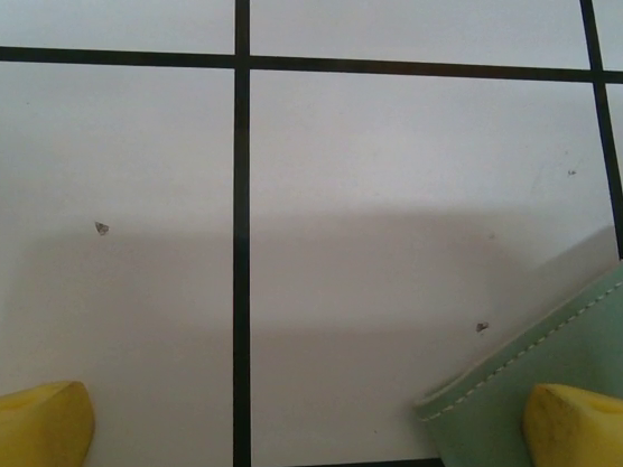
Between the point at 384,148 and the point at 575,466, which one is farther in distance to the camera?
the point at 384,148

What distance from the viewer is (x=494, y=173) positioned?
11.7cm

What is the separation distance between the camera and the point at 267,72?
0.115 metres

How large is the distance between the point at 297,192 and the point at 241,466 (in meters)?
0.064

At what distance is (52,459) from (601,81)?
16.2 cm

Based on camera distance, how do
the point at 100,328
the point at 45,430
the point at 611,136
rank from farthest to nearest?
the point at 611,136 → the point at 100,328 → the point at 45,430

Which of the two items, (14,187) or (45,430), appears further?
(14,187)

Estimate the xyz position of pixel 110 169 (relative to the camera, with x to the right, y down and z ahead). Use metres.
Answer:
(-0.048, -0.015, 0.105)

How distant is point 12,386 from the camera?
9.3 cm

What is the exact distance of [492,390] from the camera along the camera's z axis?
99 mm

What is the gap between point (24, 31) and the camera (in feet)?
0.359

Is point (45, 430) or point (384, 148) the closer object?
point (45, 430)

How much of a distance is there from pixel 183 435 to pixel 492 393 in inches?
2.73

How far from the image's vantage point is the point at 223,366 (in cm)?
9.9

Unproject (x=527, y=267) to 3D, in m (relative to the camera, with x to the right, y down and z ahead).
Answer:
(0.055, 0.009, 0.113)

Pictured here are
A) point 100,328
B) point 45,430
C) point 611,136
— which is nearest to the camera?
point 45,430

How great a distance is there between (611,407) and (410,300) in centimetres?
4.4

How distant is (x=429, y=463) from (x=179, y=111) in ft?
0.338

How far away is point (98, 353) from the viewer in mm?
96

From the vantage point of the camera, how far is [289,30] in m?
0.118

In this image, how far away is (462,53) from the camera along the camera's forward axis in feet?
0.405

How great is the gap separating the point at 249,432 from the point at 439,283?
2.24 inches

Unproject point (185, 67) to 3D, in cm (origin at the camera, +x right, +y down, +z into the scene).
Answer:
(-3.2, -4.2, 11.3)
